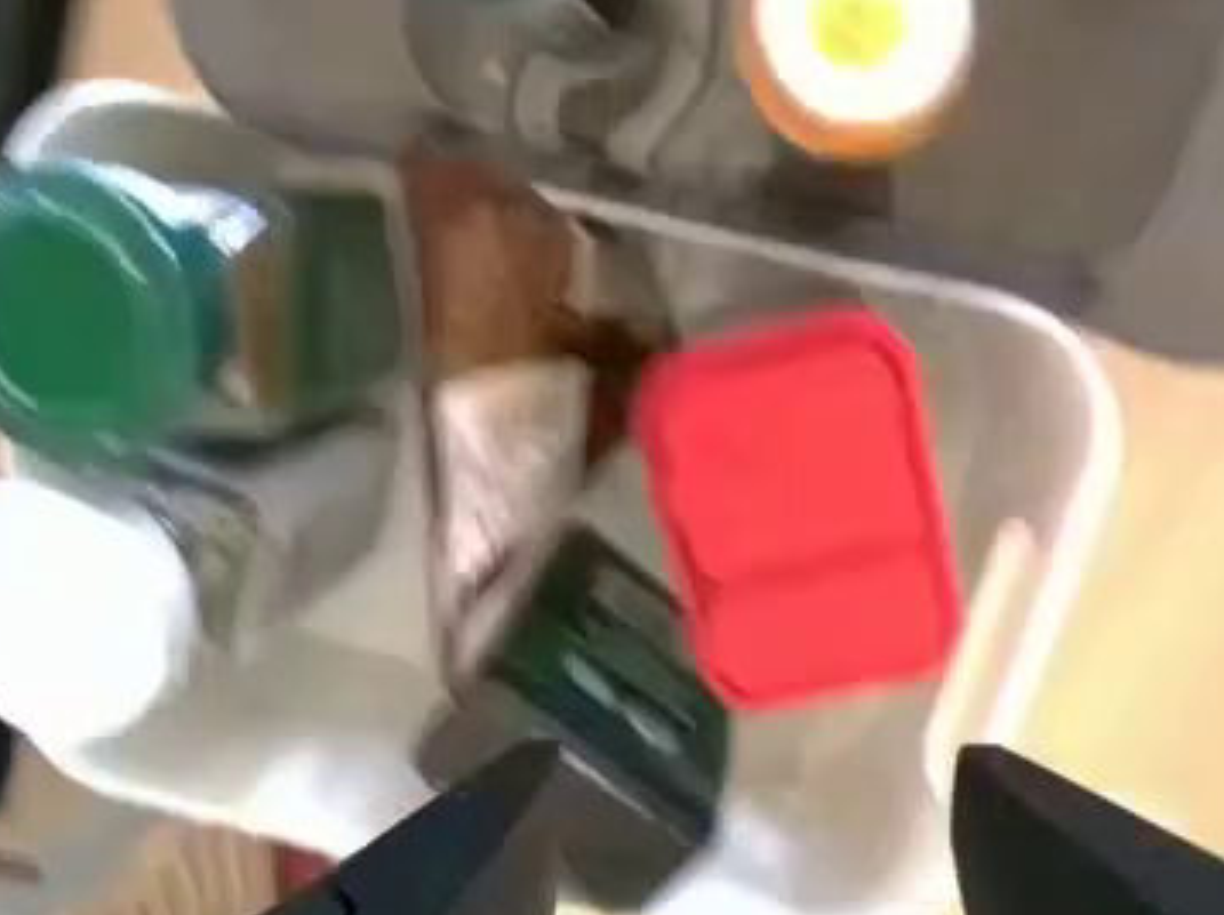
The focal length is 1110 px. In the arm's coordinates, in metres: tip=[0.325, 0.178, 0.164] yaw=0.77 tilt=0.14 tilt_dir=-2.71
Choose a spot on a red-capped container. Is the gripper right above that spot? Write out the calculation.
Red-capped container: at (797, 498)
Spot straight below the gripper: (777, 561)
Offset right in the image ≈ 0.003 m
Offset up in the image ≈ 0.011 m
Image right, in the arm's axes = (cos(yaw), sin(yaw)) = (cos(0.77), sin(0.77)) = (0.718, 0.696)
Image up, in the arm's axes = (-sin(yaw), cos(yaw)) = (-0.696, 0.718)
Move = offset right × image right + offset up × image up = 0.003 × (0.718, 0.696) + 0.011 × (-0.696, 0.718) = (-0.006, 0.010) m
Goal = tip + move = (0.325, 0.178) + (-0.006, 0.010) = (0.319, 0.188) m
Length of the move = √((-0.006)² + 0.010²) = 0.012 m
Lined up (within 0.02 m)? 0.012 < 0.02, so yes
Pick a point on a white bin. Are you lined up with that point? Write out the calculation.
White bin: at (1054, 484)
Spot straight below the gripper: (777, 561)
Offset right in the image ≈ 0.049 m
Offset up in the image ≈ 0.011 m
Image right, in the arm's axes = (cos(yaw), sin(yaw)) = (cos(0.77), sin(0.77)) = (0.718, 0.696)
Image up, in the arm's axes = (-sin(yaw), cos(yaw)) = (-0.696, 0.718)
Move = offset right × image right + offset up × image up = 0.049 × (0.718, 0.696) + 0.011 × (-0.696, 0.718) = (0.028, 0.042) m
Goal = tip + move = (0.325, 0.178) + (0.028, 0.042) = (0.353, 0.220) m
Length of the move = √(0.028² + 0.042²) = 0.050 m
Lined up (within 0.02 m)? 0.050 ≥ 0.02, so no
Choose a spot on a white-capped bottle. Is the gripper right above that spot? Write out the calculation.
White-capped bottle: at (53, 604)
Spot straight below the gripper: (777, 561)
Offset right in the image ≈ -0.118 m
Offset up in the image ≈ -0.004 m
Image right, in the arm's axes = (cos(yaw), sin(yaw)) = (cos(0.77), sin(0.77)) = (0.718, 0.696)
Image up, in the arm's axes = (-sin(yaw), cos(yaw)) = (-0.696, 0.718)
Move = offset right × image right + offset up × image up = -0.118 × (0.718, 0.696) + (-0.004) × (-0.696, 0.718) = (-0.082, -0.085) m
Goal = tip + move = (0.325, 0.178) + (-0.082, -0.085) = (0.243, 0.093) m
Length of the move = √((-0.082)² + (-0.085)²) = 0.118 m
Lined up (within 0.02 m)? 0.118 ≥ 0.02, so no
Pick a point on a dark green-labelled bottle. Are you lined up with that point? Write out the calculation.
Dark green-labelled bottle: at (615, 693)
Spot straight below the gripper: (777, 561)
Offset right in the image ≈ -0.032 m
Offset up in the image ≈ -0.034 m
Image right, in the arm's axes = (cos(yaw), sin(yaw)) = (cos(0.77), sin(0.77)) = (0.718, 0.696)
Image up, in the arm's axes = (-sin(yaw), cos(yaw)) = (-0.696, 0.718)
Move = offset right × image right + offset up × image up = -0.032 × (0.718, 0.696) + (-0.034) × (-0.696, 0.718) = (0.001, -0.047) m
Goal = tip + move = (0.325, 0.178) + (0.001, -0.047) = (0.326, 0.131) m
Length of the move = √(0.001² + (-0.047)²) = 0.047 m
Lined up (within 0.02 m)? 0.047 ≥ 0.02, so no
